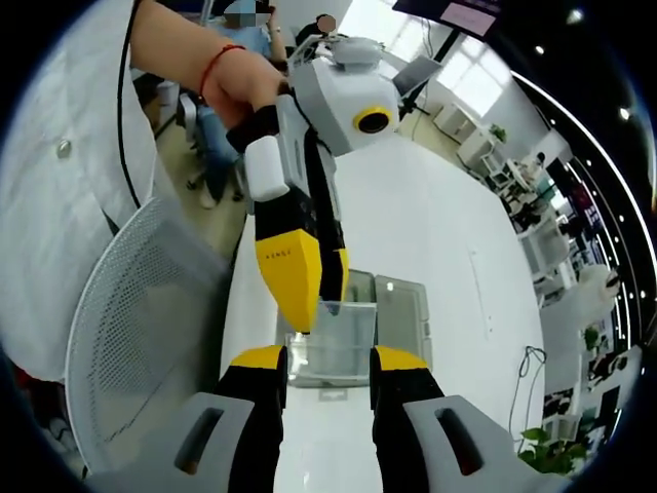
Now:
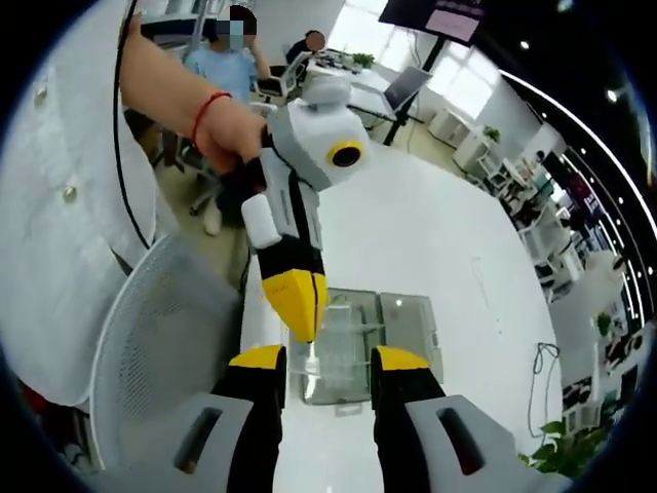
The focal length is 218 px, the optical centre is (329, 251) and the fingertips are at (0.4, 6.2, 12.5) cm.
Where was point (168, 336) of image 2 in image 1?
[152, 303]
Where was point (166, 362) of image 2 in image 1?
[148, 331]
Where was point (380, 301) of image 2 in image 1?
[374, 284]
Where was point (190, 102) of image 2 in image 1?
[200, 56]
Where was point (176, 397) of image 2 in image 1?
[156, 370]
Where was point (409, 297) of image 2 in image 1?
[404, 283]
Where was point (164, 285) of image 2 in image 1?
[151, 248]
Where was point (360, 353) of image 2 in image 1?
[350, 337]
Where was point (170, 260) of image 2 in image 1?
[159, 222]
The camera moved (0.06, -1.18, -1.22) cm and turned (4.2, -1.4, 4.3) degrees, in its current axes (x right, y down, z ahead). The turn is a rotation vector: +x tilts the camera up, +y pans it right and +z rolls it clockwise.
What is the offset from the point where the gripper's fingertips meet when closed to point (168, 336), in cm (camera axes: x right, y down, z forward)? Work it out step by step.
Match in image 1: (152, 303)
Lens distortion: too large to triangulate
Estimated depth ≈ 16.8 cm
Right of the camera ≈ -16.7 cm
Down from the camera ≈ 8.8 cm
From the fingertips = (right, down, depth) - fingertips = (-16.7, 8.8, 16.8) - (0.4, 6.2, 12.5) = (-17.1, 2.6, 4.3) cm
Between the fingers? no
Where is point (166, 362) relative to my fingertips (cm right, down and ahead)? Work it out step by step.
Match in image 1: (148, 331)
Lens distortion: too large to triangulate
Estimated depth ≈ 15.8 cm
Right of the camera ≈ -17.0 cm
Down from the camera ≈ 11.6 cm
From the fingertips = (right, down, depth) - fingertips = (-17.0, 11.6, 15.8) - (0.4, 6.2, 12.5) = (-17.4, 5.4, 3.3) cm
Between the fingers? no
